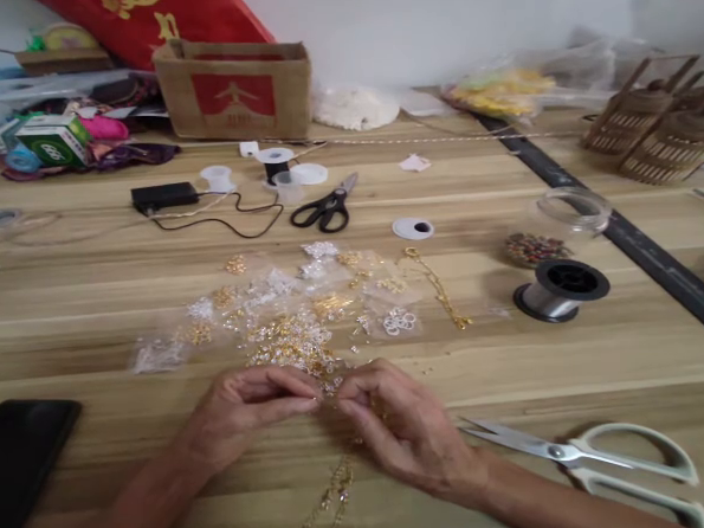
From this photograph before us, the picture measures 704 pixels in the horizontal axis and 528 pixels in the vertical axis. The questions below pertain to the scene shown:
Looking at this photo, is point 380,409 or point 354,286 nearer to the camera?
point 380,409

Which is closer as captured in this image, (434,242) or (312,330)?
(312,330)

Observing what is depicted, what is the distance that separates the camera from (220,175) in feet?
1.894

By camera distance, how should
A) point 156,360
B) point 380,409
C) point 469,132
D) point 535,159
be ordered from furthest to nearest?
point 469,132
point 535,159
point 156,360
point 380,409

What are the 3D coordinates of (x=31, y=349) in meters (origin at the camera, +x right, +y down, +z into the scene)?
(-0.345, 0.122, 0.371)

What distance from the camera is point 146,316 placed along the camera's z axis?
0.406m

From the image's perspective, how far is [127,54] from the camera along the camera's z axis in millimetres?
668

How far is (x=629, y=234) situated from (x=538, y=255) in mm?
179

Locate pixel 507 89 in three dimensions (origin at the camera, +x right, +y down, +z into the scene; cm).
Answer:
(32.0, -47.9, 77.5)

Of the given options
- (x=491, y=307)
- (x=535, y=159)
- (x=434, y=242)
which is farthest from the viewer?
(x=535, y=159)

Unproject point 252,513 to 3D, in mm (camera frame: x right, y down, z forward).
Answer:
(-76, 250, 280)

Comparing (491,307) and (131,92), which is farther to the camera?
(131,92)

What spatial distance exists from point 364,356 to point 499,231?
31.2 centimetres

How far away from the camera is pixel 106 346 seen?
0.377 meters

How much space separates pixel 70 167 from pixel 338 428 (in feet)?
2.351

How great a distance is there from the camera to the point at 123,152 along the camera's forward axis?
63.4 centimetres

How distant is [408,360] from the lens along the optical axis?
0.381 meters

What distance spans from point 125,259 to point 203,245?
0.106 m

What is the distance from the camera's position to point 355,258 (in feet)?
1.557

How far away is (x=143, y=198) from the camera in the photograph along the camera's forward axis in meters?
0.516

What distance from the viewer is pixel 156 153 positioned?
0.664 m

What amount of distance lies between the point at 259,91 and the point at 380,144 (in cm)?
25.1

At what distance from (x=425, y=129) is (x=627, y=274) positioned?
0.513 m
